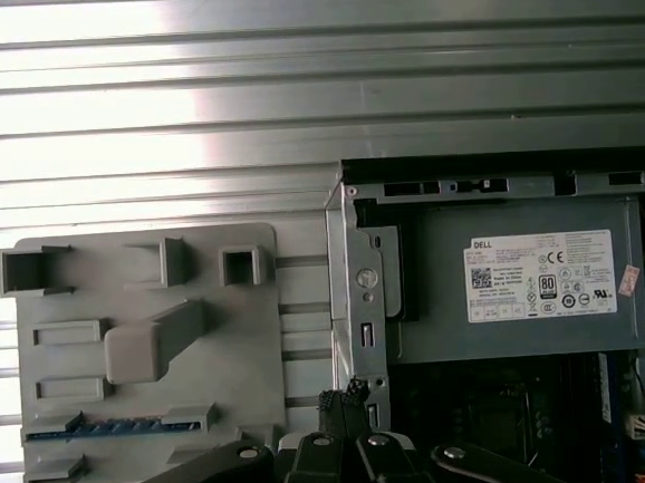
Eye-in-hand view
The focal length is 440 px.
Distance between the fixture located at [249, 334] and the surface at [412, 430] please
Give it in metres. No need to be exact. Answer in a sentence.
The straight-line distance between the fixture located at [249, 334] and the surface at [412, 430] is 0.15 metres.

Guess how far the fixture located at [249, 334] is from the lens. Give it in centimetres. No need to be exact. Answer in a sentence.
From where the picture was taken, the fixture located at [249, 334] is about 37 centimetres away.

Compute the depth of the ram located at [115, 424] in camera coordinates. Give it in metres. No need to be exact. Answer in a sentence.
The depth of the ram located at [115, 424] is 0.35 metres.

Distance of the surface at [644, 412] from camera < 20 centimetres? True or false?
False

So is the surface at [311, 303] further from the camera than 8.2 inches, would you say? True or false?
True

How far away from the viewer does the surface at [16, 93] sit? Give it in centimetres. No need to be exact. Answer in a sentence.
In this image, the depth of the surface at [16, 93] is roughly 37 centimetres.

